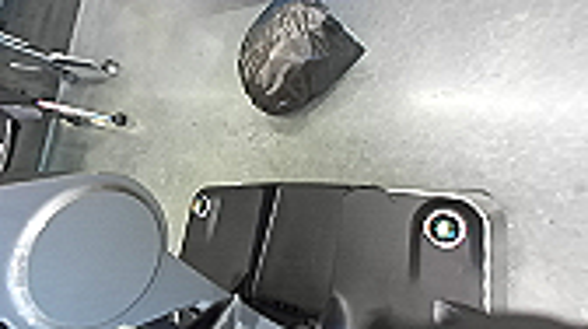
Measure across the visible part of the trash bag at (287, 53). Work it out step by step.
Real size ~ 24.6 cm
Edge pixels: (257, 23), (324, 90)
Apparent size = sqrt((324 - 257)**2 + (90 - 23)**2) = 95 px
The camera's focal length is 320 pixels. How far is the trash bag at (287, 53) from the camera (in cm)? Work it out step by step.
Distance = focal length * real size / apparent size = 320 * 24.6 / 95 = 82.9 cm
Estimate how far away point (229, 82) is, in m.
1.19
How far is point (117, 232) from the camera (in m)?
0.28
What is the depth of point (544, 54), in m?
0.68
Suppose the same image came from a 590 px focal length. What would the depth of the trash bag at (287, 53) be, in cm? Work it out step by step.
Distance = focal length * real size / apparent size = 590 * 24.6 / 95 = 152.8 cm
